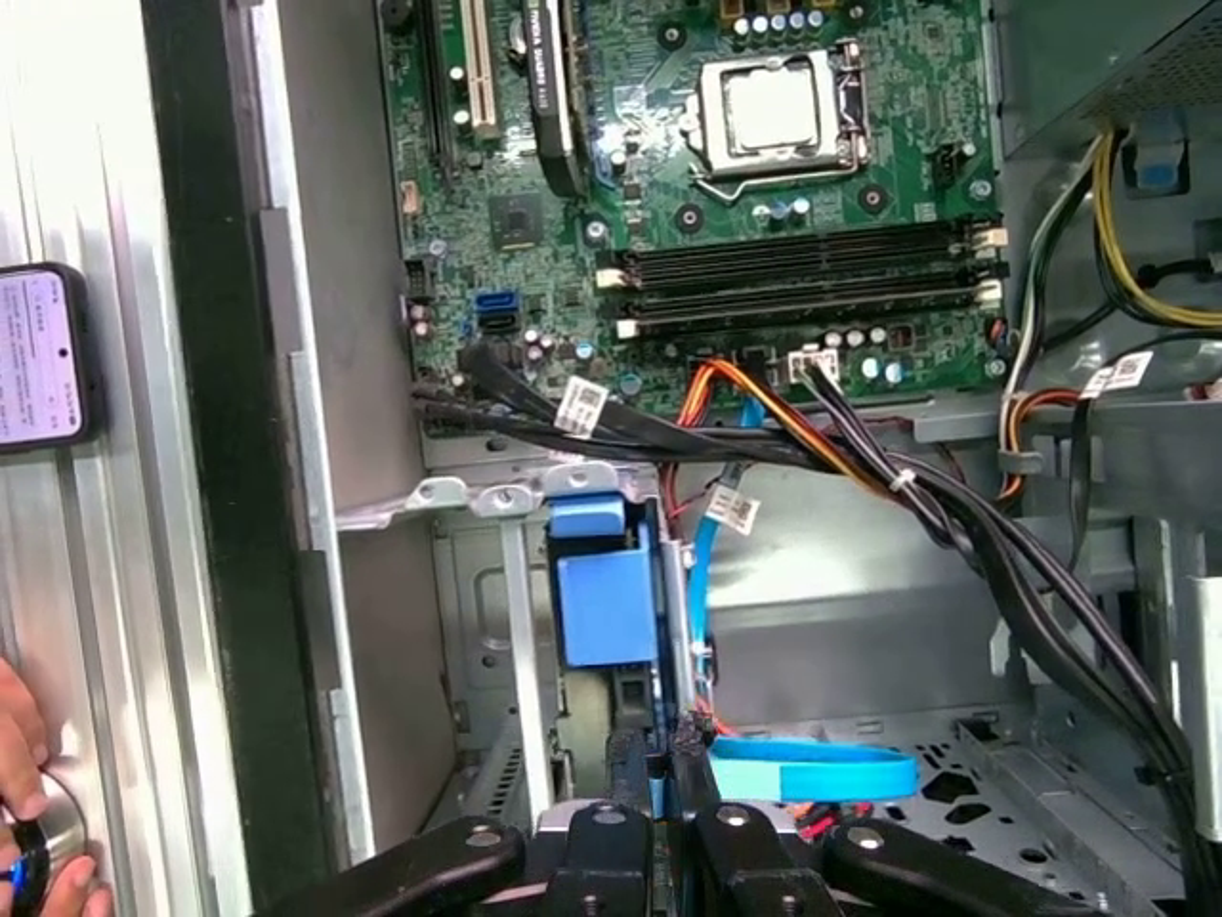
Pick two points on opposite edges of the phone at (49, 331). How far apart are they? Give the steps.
Actual size ≈ 7.9 cm
Edge pixels: (49, 264), (49, 446)
Apparent size = 446 − 264 = 182 px
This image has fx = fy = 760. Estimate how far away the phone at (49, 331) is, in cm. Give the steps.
Depth = focal length × actual size / apparent size = 760 × 7.9 / 182 = 33.0 cm
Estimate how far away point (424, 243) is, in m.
0.314
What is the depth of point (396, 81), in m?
0.312
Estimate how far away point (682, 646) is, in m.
0.189
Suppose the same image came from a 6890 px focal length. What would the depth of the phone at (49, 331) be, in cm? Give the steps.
Depth = focal length × actual size / apparent size = 6890 × 7.9 / 182 = 299.1 cm
